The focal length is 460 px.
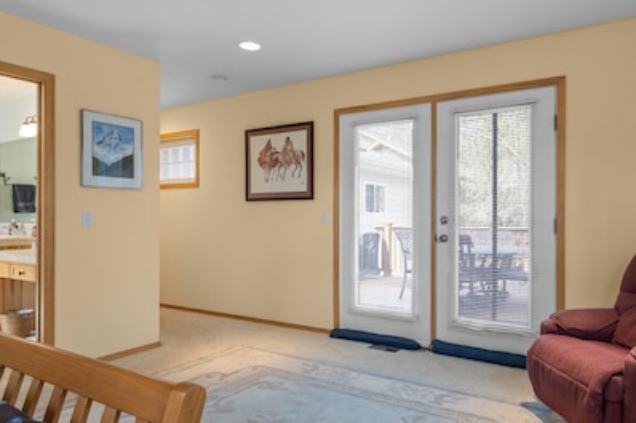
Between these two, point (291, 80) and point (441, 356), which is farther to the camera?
point (291, 80)

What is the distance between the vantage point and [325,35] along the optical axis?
3303 mm

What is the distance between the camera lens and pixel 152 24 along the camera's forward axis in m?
3.25

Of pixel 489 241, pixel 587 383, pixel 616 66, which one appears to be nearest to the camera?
pixel 587 383

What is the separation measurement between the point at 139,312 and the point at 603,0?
4.02 meters

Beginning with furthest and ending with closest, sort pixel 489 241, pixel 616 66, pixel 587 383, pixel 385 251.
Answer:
pixel 385 251 → pixel 489 241 → pixel 616 66 → pixel 587 383

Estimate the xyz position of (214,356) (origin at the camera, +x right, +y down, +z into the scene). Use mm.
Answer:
(-766, 1119, 3723)

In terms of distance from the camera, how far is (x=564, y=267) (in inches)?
119

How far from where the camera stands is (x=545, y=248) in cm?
312

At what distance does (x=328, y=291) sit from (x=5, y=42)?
9.77ft

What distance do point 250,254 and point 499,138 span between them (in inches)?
110

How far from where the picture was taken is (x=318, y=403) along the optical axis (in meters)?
2.74

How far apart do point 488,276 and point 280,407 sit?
177 cm

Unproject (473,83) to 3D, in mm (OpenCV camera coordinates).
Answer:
(1224, -997, 3452)

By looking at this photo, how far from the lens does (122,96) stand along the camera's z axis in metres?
3.85

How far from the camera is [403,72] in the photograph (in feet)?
12.6

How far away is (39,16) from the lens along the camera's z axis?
323 cm

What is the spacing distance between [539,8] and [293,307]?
10.8 feet

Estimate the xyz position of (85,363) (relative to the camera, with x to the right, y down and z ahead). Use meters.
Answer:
(-0.44, 0.29, 0.97)

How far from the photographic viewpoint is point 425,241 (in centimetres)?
373

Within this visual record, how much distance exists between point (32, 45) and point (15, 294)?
99.8 inches

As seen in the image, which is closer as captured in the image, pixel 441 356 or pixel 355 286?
pixel 441 356

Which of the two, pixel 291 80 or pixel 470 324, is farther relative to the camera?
pixel 291 80
